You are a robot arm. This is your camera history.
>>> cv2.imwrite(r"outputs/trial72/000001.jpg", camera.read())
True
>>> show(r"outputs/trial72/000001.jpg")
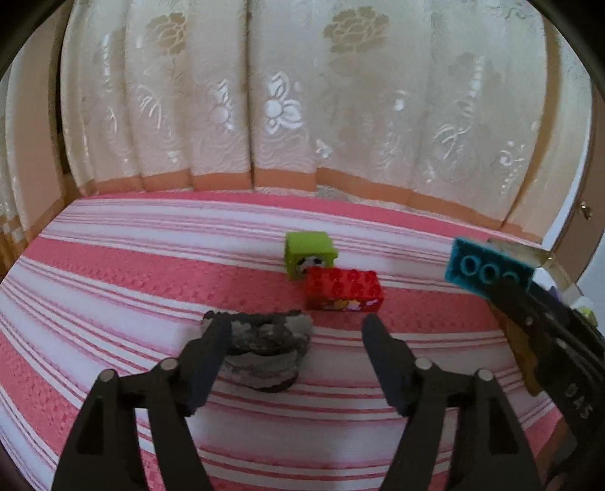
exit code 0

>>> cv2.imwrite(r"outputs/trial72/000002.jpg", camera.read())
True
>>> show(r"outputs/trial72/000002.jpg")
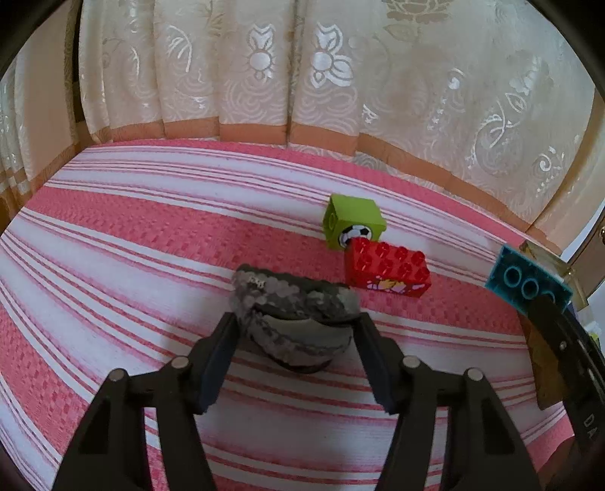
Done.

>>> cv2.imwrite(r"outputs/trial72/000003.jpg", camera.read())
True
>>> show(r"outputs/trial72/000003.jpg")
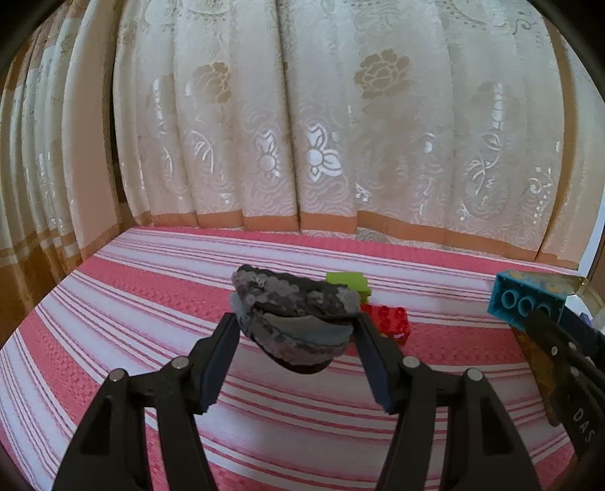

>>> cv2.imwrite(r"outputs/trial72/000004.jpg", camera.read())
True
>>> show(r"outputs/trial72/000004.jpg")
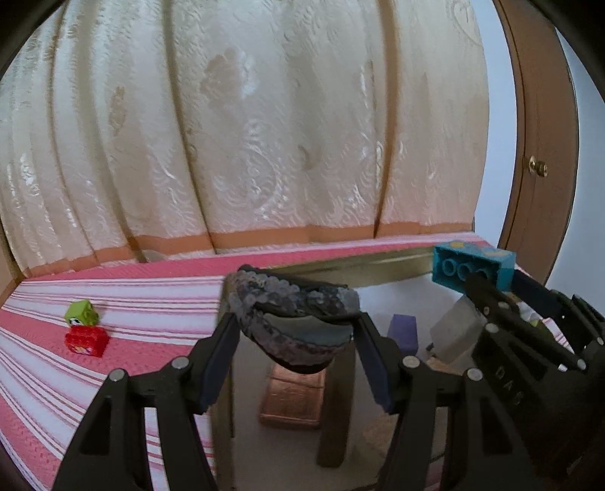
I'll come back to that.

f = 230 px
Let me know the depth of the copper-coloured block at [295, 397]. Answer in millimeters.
137 millimeters

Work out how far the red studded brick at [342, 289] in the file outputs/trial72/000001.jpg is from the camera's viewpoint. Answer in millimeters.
175 millimeters

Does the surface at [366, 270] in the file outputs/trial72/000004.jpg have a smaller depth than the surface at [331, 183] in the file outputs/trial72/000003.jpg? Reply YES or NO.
YES

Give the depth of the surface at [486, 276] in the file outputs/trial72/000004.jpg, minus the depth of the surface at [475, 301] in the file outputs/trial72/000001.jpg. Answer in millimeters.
-90 millimeters

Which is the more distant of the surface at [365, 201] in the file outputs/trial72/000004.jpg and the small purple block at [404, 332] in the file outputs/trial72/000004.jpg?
The surface at [365, 201] in the file outputs/trial72/000004.jpg

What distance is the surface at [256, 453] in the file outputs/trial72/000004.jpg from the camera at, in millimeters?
112 millimeters

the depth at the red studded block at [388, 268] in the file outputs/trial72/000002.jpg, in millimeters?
146 millimeters

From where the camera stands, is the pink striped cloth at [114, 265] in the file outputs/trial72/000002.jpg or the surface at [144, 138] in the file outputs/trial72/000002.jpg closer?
The pink striped cloth at [114, 265] in the file outputs/trial72/000002.jpg

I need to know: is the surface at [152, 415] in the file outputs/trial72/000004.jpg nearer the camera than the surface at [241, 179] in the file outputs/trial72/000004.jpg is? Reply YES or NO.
YES

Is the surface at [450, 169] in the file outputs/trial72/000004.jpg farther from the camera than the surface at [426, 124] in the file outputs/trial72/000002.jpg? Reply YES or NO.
YES

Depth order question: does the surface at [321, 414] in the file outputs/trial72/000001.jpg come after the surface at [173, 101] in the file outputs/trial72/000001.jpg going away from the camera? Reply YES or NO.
NO

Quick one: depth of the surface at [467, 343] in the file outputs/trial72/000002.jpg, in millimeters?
138 millimeters

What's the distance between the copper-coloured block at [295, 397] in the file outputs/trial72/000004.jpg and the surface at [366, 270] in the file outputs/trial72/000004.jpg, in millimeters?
163 millimeters

